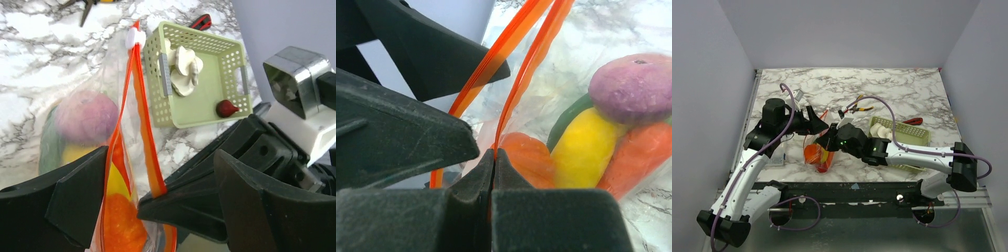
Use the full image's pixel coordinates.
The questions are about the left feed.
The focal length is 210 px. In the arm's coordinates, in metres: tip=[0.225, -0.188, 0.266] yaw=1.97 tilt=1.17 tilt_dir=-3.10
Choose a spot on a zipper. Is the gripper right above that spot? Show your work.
Zipper: pixel (150, 147)
Going straight down, the gripper lands at: (145, 155)
Offset right in the image ≈ 0.003 m
Offset up in the image ≈ 0.006 m
Image right, in the arm's axes = (cos(yaw), sin(yaw)) = (cos(1.97), sin(1.97)) = (-0.389, 0.921)
Image up, in the arm's axes = (-sin(yaw), cos(yaw)) = (-0.921, -0.389)
Move = offset right · image right + offset up · image up = 0.003 · (-0.389, 0.921) + 0.006 · (-0.921, -0.389) = (-0.007, 0.000) m
Target = tip + move = (0.225, -0.188) + (-0.007, 0.000) = (0.218, -0.188) m
Length of the move = √((-0.007)² + 0.000²) = 0.007 m
Lined up (within 0.02 m)? 0.007 < 0.02, so yes
